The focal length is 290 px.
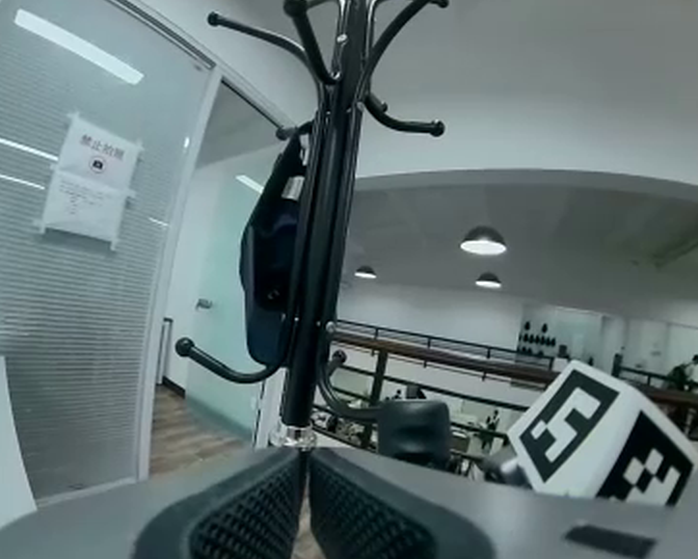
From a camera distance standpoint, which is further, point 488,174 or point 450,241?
point 450,241

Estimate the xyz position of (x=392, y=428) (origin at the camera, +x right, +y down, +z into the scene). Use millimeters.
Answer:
(25, 78, 143)

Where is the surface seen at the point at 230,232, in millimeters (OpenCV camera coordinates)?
(-950, -396, 2213)

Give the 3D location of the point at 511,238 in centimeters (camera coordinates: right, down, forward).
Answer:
(213.7, -55.1, 367.3)

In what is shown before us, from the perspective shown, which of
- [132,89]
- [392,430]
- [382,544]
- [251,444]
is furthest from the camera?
[251,444]

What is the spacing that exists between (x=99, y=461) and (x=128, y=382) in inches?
17.08

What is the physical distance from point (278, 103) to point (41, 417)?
2.238 m

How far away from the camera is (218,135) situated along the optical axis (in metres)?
2.027

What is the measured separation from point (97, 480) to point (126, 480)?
15.8 cm

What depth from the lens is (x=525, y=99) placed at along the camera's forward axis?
1.676 meters

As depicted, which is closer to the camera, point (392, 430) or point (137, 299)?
point (392, 430)

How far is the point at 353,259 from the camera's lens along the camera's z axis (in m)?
5.236

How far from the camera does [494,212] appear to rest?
3390 millimetres

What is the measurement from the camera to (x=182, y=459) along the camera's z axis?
1427 mm

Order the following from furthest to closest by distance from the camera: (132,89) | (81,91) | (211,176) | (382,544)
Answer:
1. (211,176)
2. (132,89)
3. (81,91)
4. (382,544)

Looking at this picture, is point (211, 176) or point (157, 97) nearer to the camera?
point (157, 97)

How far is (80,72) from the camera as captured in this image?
73.8cm

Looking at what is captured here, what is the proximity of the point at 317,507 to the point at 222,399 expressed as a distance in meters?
2.335

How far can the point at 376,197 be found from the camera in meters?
3.757

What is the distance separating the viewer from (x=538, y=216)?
314.1 centimetres

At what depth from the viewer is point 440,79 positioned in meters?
1.955

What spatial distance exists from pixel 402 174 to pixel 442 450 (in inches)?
81.61

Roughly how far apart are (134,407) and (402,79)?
111.57 inches
